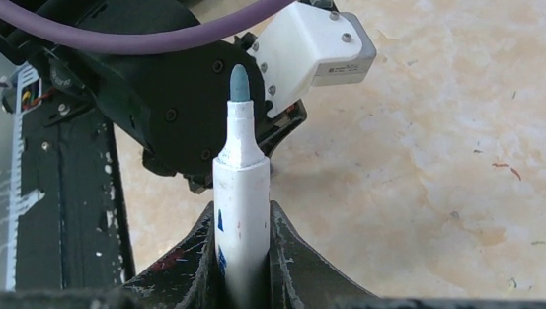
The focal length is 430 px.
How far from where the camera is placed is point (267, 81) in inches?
10.80

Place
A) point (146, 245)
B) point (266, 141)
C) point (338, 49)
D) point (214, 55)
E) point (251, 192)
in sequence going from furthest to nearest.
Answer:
1. point (146, 245)
2. point (266, 141)
3. point (338, 49)
4. point (214, 55)
5. point (251, 192)

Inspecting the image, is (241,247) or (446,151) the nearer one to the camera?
(241,247)

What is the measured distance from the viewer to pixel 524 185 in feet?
1.05

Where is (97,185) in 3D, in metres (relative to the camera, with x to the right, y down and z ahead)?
(-0.185, 0.032, 0.442)

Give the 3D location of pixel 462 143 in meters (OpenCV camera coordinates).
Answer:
(0.153, -0.009, 0.349)

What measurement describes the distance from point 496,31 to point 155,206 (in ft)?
1.17

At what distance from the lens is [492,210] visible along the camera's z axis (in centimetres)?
31.7

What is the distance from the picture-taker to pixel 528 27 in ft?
1.26

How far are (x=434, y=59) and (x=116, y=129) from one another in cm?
34.3

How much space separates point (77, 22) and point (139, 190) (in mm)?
267

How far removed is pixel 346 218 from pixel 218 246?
0.26 m

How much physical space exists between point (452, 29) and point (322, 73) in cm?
22.7

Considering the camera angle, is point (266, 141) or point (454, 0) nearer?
point (266, 141)

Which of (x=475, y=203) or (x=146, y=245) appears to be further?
(x=146, y=245)

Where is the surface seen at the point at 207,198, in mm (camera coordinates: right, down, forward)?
(-61, 41, 396)

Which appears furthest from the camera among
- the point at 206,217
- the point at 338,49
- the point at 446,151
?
the point at 446,151

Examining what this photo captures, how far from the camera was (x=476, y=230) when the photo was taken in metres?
0.31

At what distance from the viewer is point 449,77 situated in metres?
0.38

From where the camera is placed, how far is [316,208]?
0.36 m

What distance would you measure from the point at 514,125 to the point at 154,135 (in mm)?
300

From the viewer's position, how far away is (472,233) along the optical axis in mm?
313

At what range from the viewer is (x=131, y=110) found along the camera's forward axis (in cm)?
16.7
